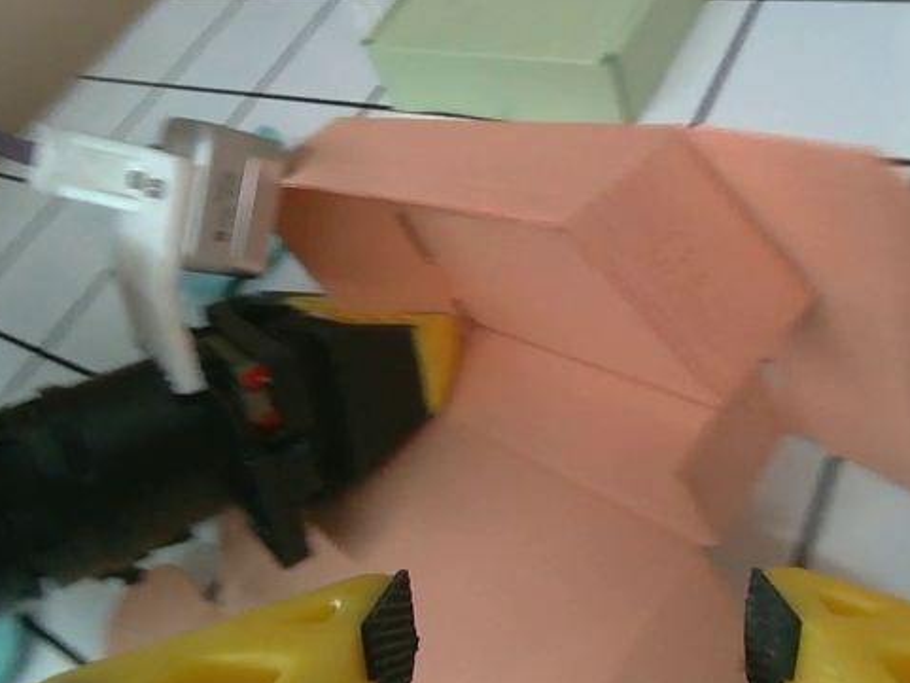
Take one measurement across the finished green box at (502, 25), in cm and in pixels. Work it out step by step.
Physical span ≈ 16.4 cm
Edges: (375, 29), (691, 21)
Span in pixels = sqrt((691 - 375)^2 + (29 - 21)^2) = 316 px
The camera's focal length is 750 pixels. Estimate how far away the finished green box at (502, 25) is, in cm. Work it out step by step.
Distance from the camera = focal length * physical span / span in pixels = 750 * 16.4 / 316 = 38.9 cm
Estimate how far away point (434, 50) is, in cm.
36.8
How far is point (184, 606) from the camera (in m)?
0.280
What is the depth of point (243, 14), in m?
0.547
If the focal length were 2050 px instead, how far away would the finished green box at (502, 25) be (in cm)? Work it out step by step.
Distance from the camera = focal length * physical span / span in pixels = 2050 * 16.4 / 316 = 106.4 cm
